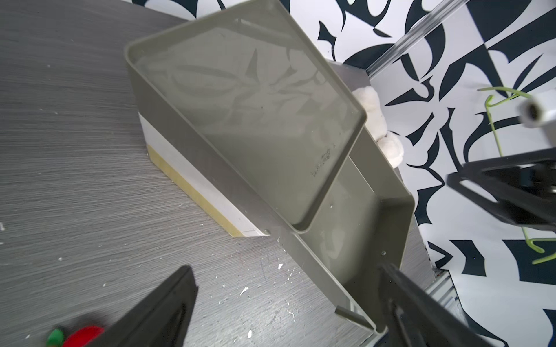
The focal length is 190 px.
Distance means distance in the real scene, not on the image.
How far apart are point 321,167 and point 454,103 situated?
0.656 m

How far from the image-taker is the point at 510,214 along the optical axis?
22.4 centimetres

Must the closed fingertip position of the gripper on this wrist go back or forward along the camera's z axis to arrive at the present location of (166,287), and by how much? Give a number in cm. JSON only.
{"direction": "back", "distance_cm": 1.7}

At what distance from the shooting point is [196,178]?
22.8cm

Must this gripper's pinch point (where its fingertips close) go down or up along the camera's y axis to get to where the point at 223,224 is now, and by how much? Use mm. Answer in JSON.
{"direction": "down", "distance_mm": 38}

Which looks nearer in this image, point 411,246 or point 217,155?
point 217,155

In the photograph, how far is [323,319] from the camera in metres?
0.387

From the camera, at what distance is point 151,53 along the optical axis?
15.1 cm

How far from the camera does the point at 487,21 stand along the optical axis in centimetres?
52.5

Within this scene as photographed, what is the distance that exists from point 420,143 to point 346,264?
0.617 m

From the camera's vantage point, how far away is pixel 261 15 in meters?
0.224

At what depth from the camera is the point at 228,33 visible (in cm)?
19.5

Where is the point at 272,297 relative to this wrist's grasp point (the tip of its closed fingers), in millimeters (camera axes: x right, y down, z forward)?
(-20, 170, 255)

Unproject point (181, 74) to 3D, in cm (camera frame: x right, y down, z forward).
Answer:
(-8.4, -7.2, 15.9)

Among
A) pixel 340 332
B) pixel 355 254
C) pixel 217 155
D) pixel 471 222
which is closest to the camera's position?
pixel 217 155

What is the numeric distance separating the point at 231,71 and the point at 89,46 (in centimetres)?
31.6

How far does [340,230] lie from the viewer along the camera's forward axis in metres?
0.285

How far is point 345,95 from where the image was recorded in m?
0.270

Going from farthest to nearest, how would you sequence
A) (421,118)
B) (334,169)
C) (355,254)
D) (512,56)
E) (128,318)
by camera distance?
1. (421,118)
2. (512,56)
3. (355,254)
4. (334,169)
5. (128,318)

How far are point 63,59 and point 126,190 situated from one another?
8.40 inches

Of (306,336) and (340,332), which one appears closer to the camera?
(306,336)

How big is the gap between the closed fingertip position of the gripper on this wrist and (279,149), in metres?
0.117

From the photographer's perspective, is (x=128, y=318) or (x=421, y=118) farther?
(x=421, y=118)

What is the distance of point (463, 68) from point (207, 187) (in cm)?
77.7

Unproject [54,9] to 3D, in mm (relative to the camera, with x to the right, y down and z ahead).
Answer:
(-366, -234, 308)

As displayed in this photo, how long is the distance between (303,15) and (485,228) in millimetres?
772

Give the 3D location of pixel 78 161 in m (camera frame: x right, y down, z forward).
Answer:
(-0.288, -0.007, 0.271)
